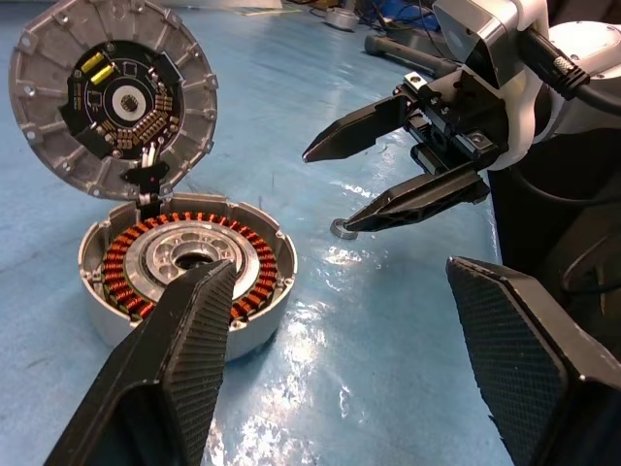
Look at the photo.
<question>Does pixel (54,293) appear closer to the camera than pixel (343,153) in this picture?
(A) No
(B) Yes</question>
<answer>(B) Yes</answer>
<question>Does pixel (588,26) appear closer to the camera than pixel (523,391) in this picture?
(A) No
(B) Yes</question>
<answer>(A) No</answer>
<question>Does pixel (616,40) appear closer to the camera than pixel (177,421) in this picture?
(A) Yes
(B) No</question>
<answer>(B) No</answer>
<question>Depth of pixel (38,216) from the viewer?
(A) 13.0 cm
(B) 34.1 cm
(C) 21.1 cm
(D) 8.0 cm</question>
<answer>(C) 21.1 cm</answer>
